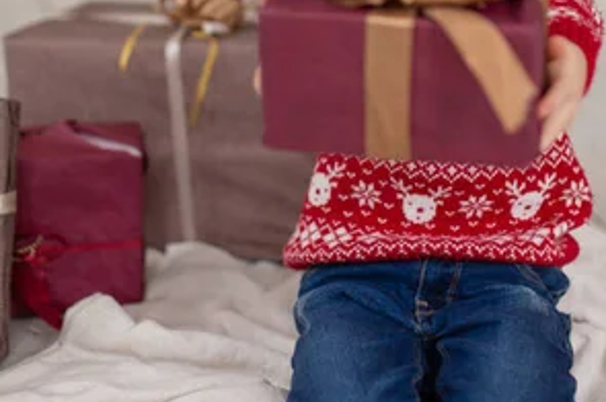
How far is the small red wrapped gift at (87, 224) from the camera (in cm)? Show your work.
Opposite edges: (61, 122), (60, 326)
Actual span ≈ 23.8 cm
Span in pixels = √((61 − 60)² + (326 − 122)²) = 204 px
Focal length ≈ 1500 px
Depth = focal length × actual span / span in pixels = 1500 × 23.8 / 204 = 175.0 cm
